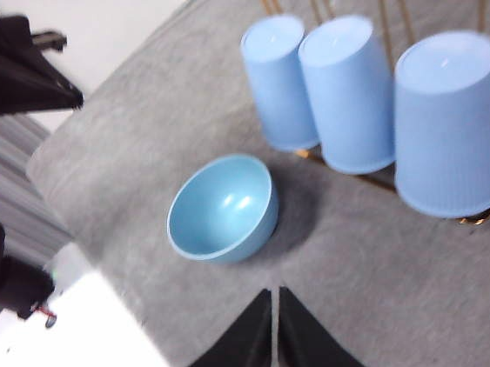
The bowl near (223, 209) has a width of 0.117 meters.
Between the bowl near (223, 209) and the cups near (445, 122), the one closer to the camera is the cups.
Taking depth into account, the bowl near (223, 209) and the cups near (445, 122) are 0.260 meters apart.
